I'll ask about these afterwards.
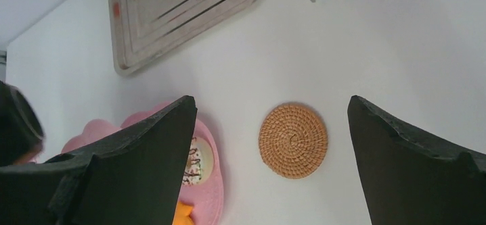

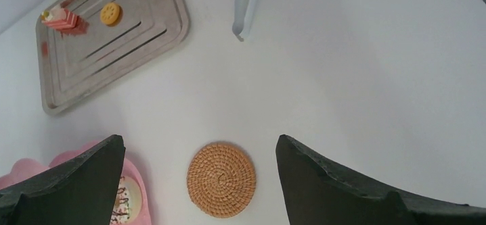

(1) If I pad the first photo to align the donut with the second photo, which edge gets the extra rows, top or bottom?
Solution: Top.
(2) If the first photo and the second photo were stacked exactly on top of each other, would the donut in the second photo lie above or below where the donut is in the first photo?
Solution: Below.
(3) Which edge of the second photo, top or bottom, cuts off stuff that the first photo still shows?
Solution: Bottom.
